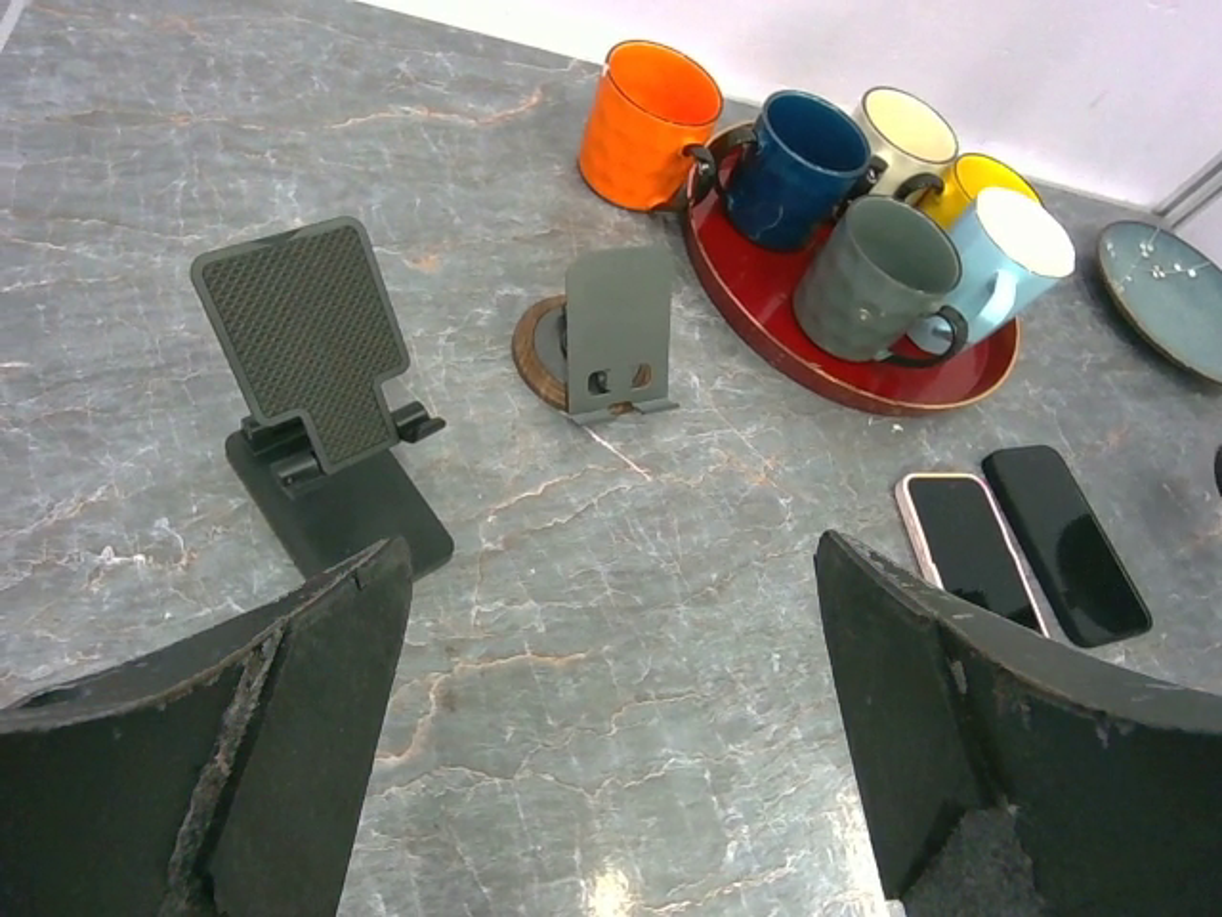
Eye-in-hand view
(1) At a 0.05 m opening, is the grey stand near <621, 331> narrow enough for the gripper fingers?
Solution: no
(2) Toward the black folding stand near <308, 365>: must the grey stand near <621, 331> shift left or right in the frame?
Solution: left
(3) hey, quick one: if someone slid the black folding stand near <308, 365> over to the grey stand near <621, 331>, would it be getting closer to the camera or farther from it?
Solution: farther
